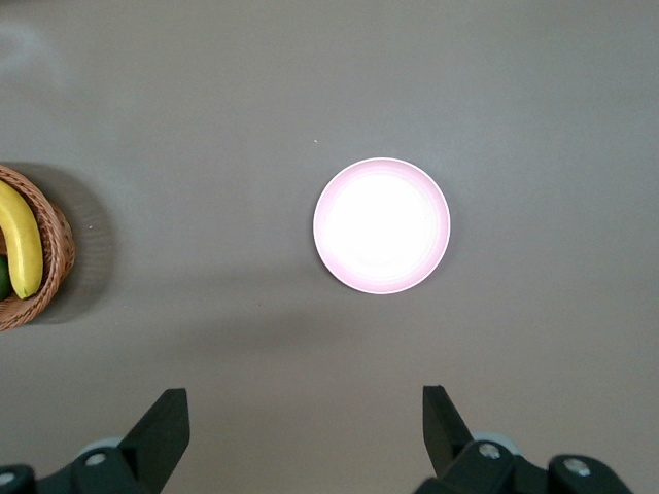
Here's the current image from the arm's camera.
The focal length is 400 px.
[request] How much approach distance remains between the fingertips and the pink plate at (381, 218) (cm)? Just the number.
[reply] 43.8
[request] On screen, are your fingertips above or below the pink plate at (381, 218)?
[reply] below
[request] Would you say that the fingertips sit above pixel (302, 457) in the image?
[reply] yes
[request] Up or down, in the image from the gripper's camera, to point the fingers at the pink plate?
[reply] up
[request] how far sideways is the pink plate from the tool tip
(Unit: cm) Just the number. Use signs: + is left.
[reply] -8.8
